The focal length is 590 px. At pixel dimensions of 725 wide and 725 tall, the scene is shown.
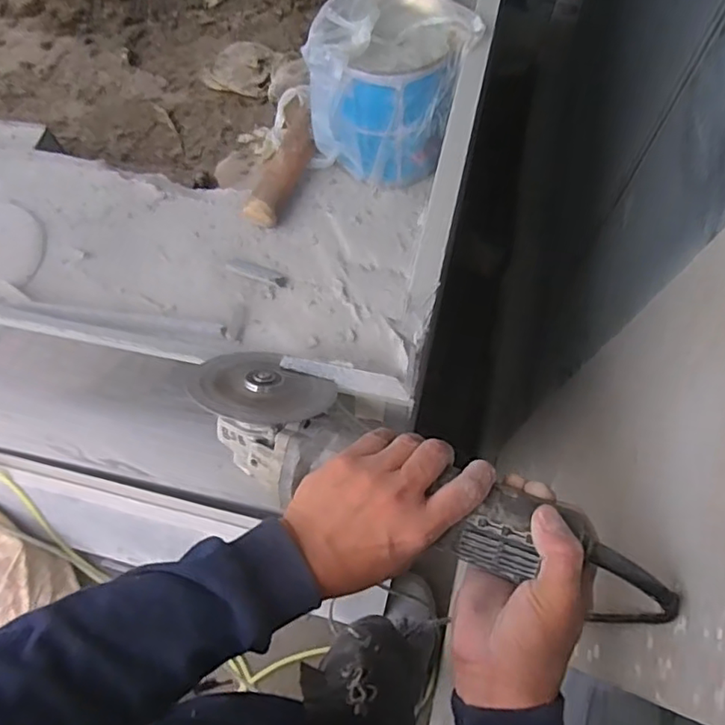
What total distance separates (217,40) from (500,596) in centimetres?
85.2

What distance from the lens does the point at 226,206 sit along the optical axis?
564 mm

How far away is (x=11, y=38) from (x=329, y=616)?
44.00 inches

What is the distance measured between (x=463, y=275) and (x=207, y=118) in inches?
33.88

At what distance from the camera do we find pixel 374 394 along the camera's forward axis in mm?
451

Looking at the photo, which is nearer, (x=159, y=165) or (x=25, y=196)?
(x=25, y=196)

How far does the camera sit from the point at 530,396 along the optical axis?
121.5 cm

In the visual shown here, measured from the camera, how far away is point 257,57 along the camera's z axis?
829mm

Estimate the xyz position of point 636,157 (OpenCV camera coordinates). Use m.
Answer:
(0.370, -0.277, 0.806)

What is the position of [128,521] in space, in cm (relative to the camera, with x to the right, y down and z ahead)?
(-52.6, 35.8, 132.8)

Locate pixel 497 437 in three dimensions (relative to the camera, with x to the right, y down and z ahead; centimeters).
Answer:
(28.4, 15.9, 125.0)

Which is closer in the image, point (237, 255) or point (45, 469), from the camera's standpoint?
point (237, 255)

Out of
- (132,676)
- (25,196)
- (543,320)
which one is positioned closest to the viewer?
(132,676)

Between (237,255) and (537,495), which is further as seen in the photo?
(237,255)

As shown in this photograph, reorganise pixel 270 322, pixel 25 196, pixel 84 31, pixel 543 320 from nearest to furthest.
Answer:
pixel 270 322 < pixel 25 196 < pixel 84 31 < pixel 543 320

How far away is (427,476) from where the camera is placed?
37.7 centimetres

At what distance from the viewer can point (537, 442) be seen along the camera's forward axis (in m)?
0.887

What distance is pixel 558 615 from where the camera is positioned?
342 mm

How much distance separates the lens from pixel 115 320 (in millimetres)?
506

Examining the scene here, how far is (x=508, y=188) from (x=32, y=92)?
1.073 m

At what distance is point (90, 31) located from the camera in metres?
0.866

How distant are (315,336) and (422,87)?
216mm

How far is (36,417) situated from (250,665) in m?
0.811
